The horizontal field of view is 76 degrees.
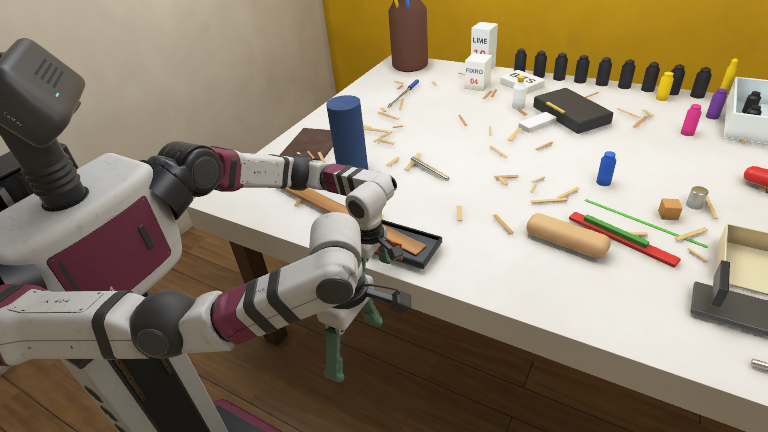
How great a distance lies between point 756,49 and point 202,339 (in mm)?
2721

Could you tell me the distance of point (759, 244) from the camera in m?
1.260

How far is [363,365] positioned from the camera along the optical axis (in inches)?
77.61

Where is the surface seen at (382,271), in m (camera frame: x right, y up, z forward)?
(-0.004, -0.150, 1.329)

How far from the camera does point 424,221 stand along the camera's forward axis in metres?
1.482

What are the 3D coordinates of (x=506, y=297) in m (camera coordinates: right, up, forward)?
(0.304, -0.202, 1.221)

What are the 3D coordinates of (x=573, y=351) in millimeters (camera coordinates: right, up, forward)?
(435, -311, 1131)

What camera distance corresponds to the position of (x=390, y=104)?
2.101 meters

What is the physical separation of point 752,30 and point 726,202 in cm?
132.5

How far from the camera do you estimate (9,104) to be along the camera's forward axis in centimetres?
60.9

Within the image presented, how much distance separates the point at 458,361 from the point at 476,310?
0.810 m

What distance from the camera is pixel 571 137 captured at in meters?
1.794

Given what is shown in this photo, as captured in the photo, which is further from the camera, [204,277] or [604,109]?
[204,277]

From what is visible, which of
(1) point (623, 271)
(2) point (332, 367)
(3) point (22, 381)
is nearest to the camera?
(2) point (332, 367)

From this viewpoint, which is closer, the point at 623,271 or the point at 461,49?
the point at 623,271

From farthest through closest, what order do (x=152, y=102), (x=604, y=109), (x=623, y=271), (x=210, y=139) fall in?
(x=210, y=139) > (x=152, y=102) > (x=604, y=109) > (x=623, y=271)

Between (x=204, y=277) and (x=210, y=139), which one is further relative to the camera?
(x=210, y=139)

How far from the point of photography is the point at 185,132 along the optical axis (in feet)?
8.506

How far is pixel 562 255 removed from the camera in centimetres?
132.1

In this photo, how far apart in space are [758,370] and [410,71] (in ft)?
6.002

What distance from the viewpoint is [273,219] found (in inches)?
61.10

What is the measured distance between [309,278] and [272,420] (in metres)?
1.458

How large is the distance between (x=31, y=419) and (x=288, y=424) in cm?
101.8
